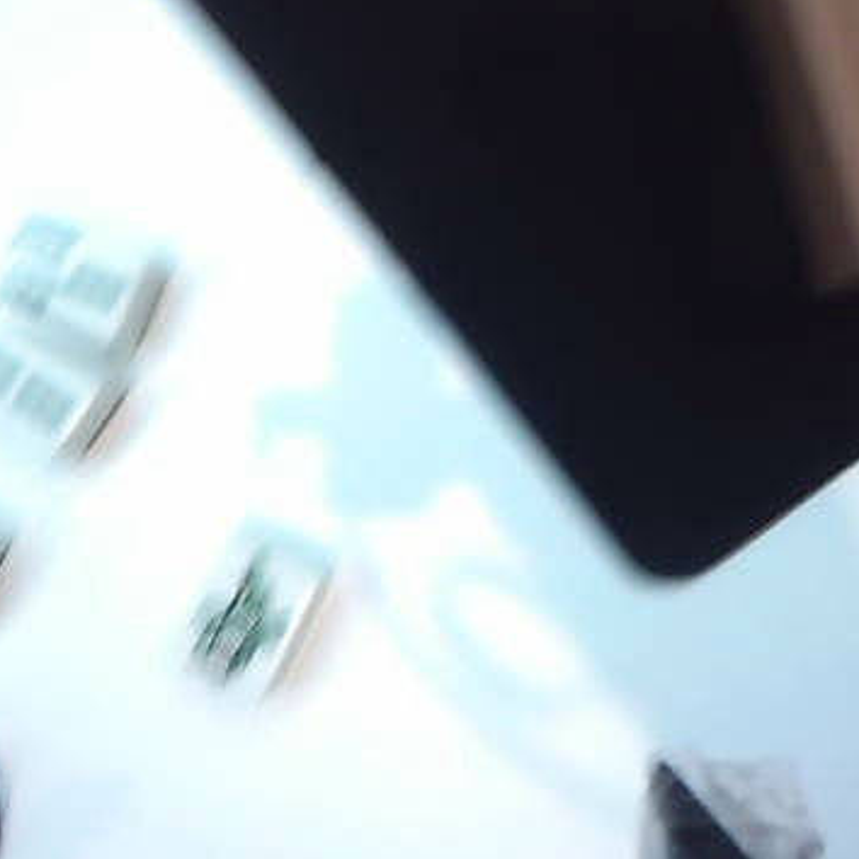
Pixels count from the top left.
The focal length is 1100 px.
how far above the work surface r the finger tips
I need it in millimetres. 247 mm.
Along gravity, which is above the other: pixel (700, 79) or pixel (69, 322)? Pixel (69, 322).
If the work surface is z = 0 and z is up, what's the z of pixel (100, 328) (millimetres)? 21 mm.
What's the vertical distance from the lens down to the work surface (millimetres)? 342 mm.
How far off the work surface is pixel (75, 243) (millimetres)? 22 mm.
